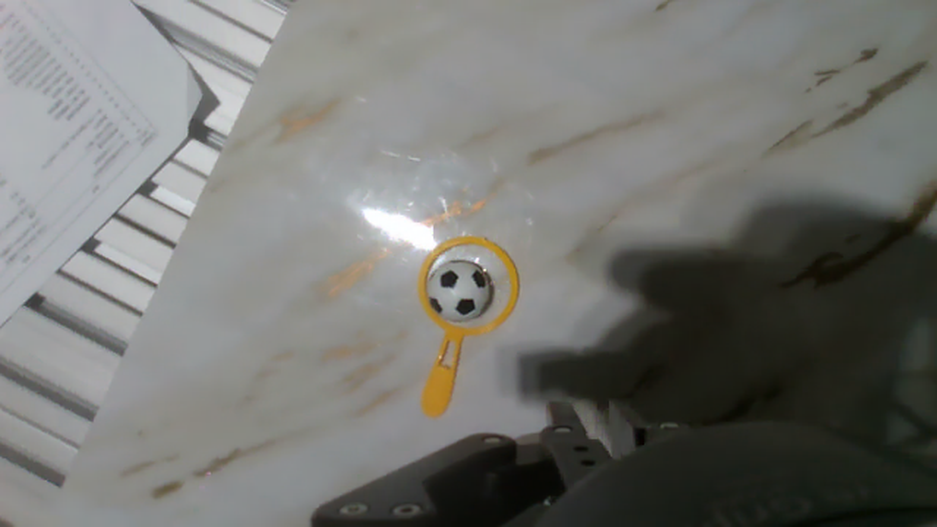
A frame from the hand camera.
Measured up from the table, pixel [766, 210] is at 0.0 centimeters.
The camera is 39.7 centimeters above the table.
